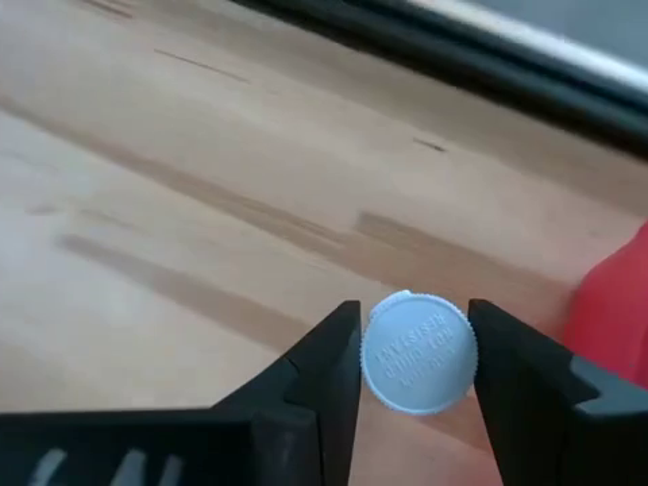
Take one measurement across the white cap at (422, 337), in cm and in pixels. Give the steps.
Real span ≈ 2.6 cm
Edge pixels: (409, 413), (430, 295)
Span in pixels = √((430 - 409)² + (413 - 295)²) = 120 px
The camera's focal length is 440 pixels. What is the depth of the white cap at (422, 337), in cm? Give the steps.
Depth = focal length × real span / span in pixels = 440 × 2.6 / 120 = 9.5 cm
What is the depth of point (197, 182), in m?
0.195
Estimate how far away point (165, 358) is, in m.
0.181
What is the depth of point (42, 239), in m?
0.191
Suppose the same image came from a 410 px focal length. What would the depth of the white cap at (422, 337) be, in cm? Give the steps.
Depth = focal length × real span / span in pixels = 410 × 2.6 / 120 = 8.9 cm
